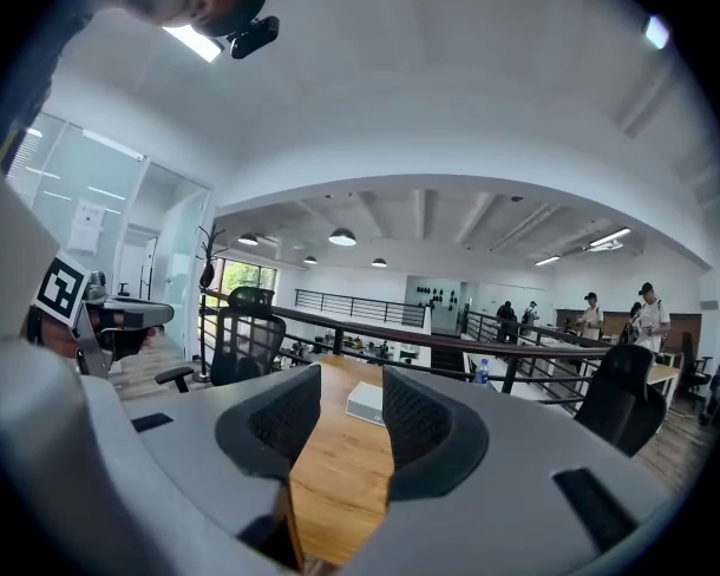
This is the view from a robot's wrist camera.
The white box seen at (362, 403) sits 60 cm from the camera.
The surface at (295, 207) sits 469 cm from the camera.
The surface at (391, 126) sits 124 cm from the camera.
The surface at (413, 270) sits 631 cm from the camera.
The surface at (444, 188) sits 123 cm from the camera.
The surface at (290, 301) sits 769 cm from the camera.
